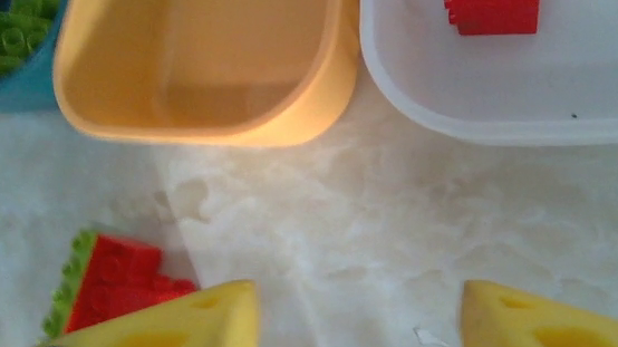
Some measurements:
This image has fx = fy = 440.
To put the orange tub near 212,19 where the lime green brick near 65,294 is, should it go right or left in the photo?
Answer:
left
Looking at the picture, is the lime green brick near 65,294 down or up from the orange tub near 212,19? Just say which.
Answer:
down
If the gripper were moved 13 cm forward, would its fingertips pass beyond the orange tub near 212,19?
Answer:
nope
